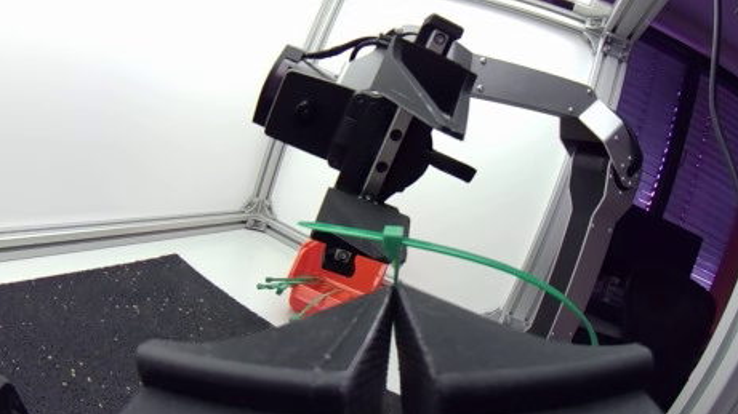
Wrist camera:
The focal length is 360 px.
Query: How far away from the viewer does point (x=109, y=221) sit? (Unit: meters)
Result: The depth is 0.569 m.
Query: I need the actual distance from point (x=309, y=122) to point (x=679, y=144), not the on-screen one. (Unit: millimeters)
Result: Roughly 2722 mm.
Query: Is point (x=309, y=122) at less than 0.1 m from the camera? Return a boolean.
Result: false
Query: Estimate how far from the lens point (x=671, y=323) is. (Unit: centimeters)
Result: I'd say 97.9 cm.
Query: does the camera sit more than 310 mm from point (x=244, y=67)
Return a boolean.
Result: true
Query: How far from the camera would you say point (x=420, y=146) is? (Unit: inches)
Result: Close to 8.3 in.
